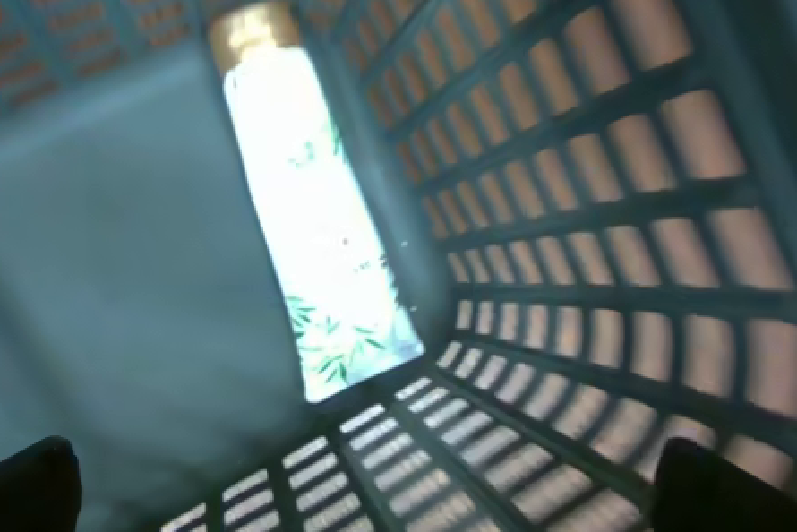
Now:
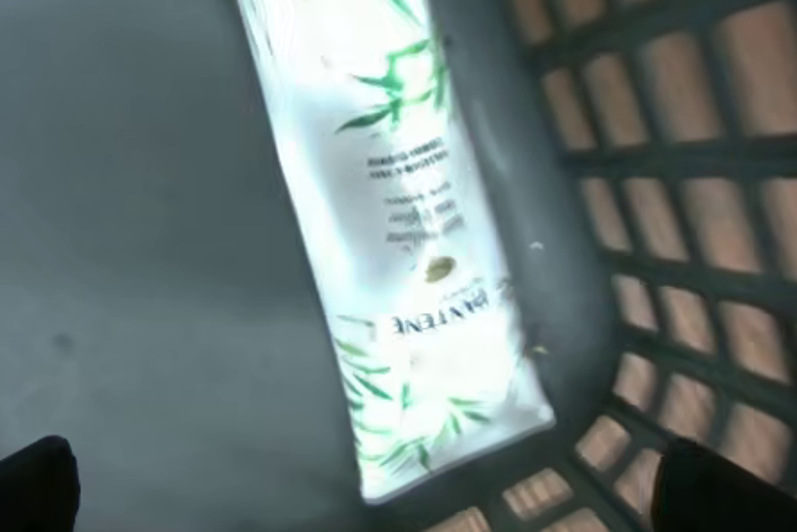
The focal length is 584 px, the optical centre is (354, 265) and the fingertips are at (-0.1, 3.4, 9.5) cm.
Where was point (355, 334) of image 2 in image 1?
[295, 288]
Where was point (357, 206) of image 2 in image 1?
[295, 211]
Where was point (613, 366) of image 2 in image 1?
[454, 310]
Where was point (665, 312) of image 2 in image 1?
[472, 268]
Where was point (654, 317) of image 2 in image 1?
[467, 274]
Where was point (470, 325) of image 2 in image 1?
[363, 277]
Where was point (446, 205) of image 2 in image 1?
[344, 209]
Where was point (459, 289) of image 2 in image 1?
[354, 255]
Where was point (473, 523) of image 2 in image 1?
[379, 413]
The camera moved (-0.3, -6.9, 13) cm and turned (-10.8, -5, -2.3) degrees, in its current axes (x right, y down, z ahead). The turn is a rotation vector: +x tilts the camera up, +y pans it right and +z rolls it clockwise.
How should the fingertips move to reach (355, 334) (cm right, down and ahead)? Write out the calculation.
In image 1: (295, 288)
Lens distortion: small
Without the rotation = (295, 288) rotated by (10.8, 5, 2.3) degrees = (347, 176)
Parallax in y = 176 - 334 = -158 px
Pixels from centre = 176 - 265 = -89 px
Depth = (focal length * move down - pixels from centre * move ahead) / parallax = (584 * (-6.9) - (-89) * 13) / (-158) = (-4029.6 - (-1157)) / (-158) = -2872.6 / (-158) = 18.2 cm
Right of the camera = (x - centre x) * depth / focal length = (355 - 354) * 18.2 / 584 = 0.0 cm
Down from the camera = (y - centre y) * depth / focal length = (334 - 265) * 18.2 / 584 = 2.2 cm
From the fingertips = (right, down, depth) - fingertips = (0.0, 2.2, 18.2) - (-0.1, 3.4, 9.5) = (0.1, -1.2, 8.7) cm
Between the fingers? no
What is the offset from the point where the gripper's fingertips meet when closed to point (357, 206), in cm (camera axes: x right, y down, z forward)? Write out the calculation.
In image 1: (295, 211)
Lens distortion: small
Without the rotation = (295, 211) rotated by (10.8, 5, 2.3) degrees = (350, 96)
Parallax in y = 96 - 206 = -110 px
Pixels from centre = 96 - 265 = -169 px
Depth = (focal length * move down - pixels from centre * move ahead) / parallax = (584 * (-6.9) - (-169) * 13) / (-110) = (-4029.6 - (-2197)) / (-110) = -1832.6 / (-110) = 16.7 cm
Right of the camera = (x - centre x) * depth / focal length = (357 - 354) * 16.7 / 584 = 0.1 cm
Down from the camera = (y - centre y) * depth / focal length = (206 - 265) * 16.7 / 584 = -1.7 cm
From the fingertips = (right, down, depth) - fingertips = (0.1, -1.7, 16.7) - (-0.1, 3.4, 9.5) = (0.2, -5.1, 7.2) cm
Between the fingers? no
